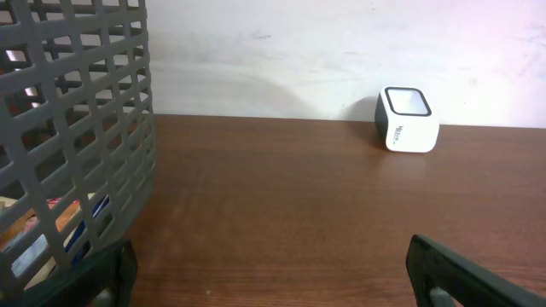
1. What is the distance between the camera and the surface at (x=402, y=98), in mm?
approximately 522 millimeters
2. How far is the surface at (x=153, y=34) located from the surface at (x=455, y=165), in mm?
approximately 616 millimeters
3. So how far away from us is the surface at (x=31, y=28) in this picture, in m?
approximately 0.155 meters
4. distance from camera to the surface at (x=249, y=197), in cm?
approximately 38.1 centimeters
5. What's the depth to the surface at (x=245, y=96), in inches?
approximately 24.0 inches
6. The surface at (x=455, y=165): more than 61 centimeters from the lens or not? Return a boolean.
false
